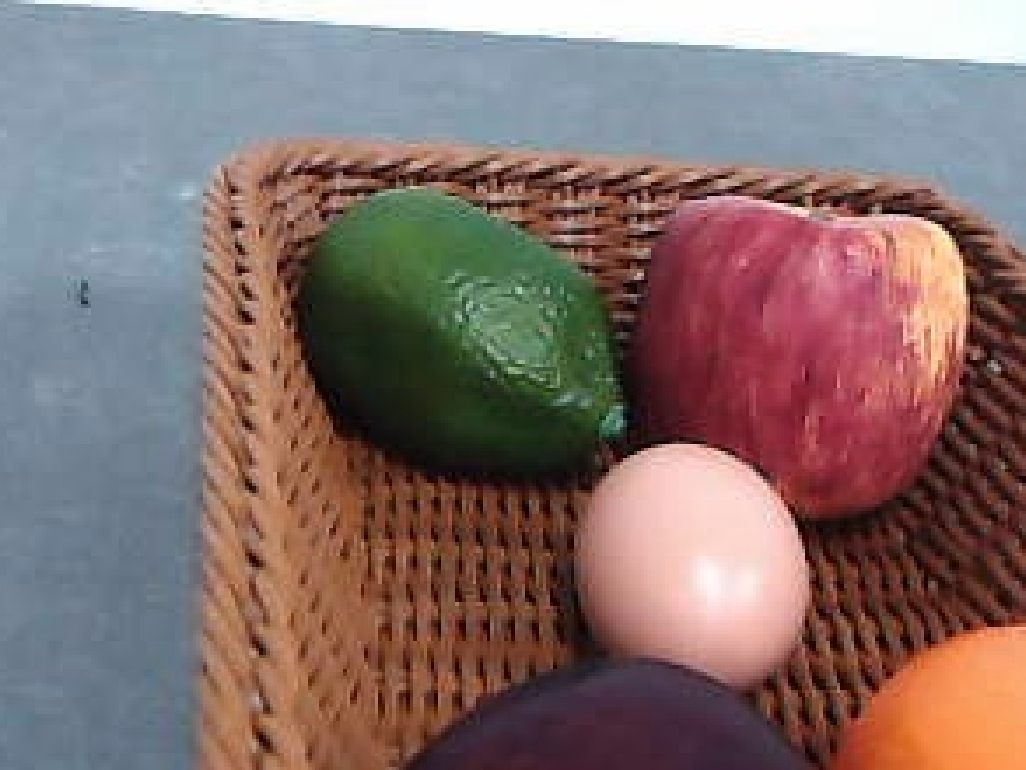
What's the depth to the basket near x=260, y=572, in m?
Approx. 0.246 m.

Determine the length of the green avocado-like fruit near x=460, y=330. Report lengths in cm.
Approx. 8.2 cm.

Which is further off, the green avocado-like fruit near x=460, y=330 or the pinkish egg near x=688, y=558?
The green avocado-like fruit.

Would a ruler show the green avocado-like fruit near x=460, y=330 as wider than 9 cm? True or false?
False.

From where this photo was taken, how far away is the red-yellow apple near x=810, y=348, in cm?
Approx. 32.9 cm.

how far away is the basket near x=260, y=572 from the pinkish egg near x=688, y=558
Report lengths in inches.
Approx. 3.6 in.

